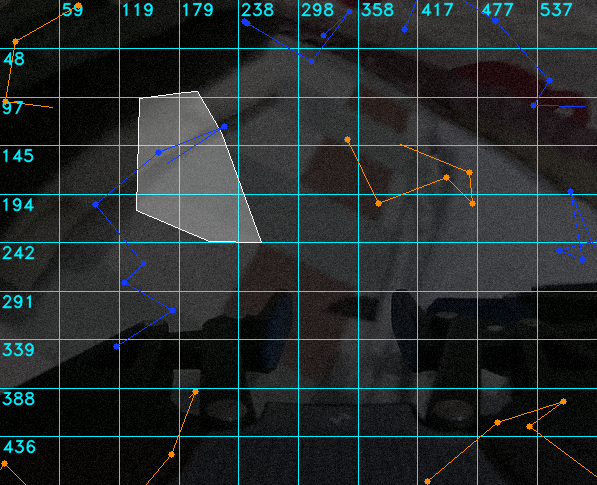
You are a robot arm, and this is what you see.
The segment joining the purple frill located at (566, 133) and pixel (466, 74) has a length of 15.8 centimetres.
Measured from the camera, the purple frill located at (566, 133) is 40.0 centimetres away.
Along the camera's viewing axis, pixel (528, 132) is 42.4 centimetres out.
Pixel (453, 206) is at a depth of 27.8 centimetres.
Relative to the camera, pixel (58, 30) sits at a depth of 11.6 centimetres.
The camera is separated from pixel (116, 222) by 21.7 centimetres.
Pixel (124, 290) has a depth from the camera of 19.7 centimetres.
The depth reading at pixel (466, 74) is 40.8 centimetres.
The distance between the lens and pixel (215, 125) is 29.2 centimetres.
